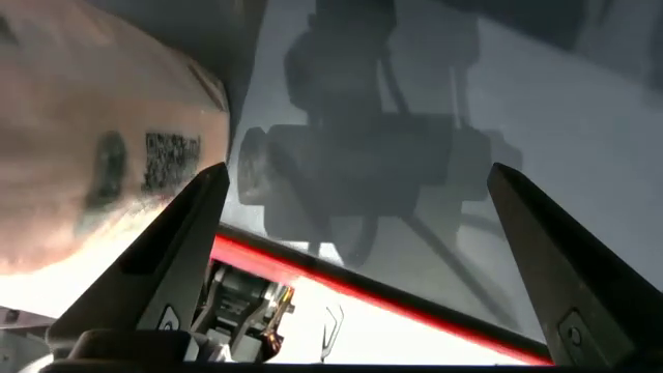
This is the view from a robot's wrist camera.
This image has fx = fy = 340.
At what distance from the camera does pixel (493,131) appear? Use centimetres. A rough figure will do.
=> 16
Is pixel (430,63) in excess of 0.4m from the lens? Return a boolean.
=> false
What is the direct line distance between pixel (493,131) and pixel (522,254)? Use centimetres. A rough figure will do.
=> 7
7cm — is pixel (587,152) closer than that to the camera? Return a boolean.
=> false
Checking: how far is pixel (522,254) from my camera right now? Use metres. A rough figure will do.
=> 0.10
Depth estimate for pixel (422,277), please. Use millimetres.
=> 169
